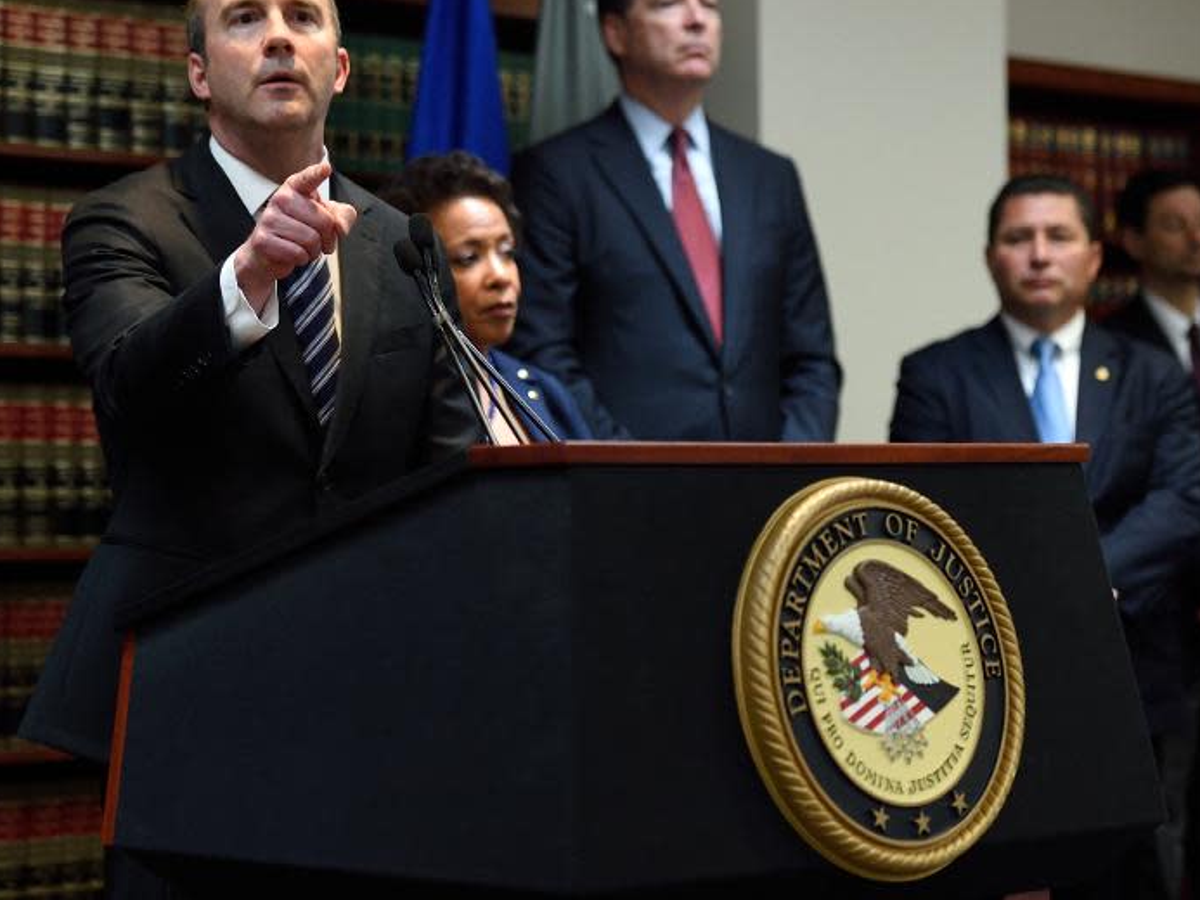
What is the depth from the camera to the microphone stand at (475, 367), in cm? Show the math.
Opposite edges: (418, 270), (546, 442)
Actual span parallel to the image plane ≈ 18.3 cm
Span in the image = sqrt((546 - 418)^2 + (442 - 270)^2) = 214 px
Focal length ≈ 1900 px
Depth = focal length * actual span / span in the image = 1900 * 18.3 / 214 = 162.5 cm
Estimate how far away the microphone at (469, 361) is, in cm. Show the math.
Opposite edges: (410, 217), (547, 442)
Actual span parallel to the image plane ≈ 22.7 cm
Span in the image = sqrt((547 - 410)^2 + (442 - 217)^2) = 263 px
Depth = focal length * actual span / span in the image = 1900 * 22.7 / 263 = 164.0 cm
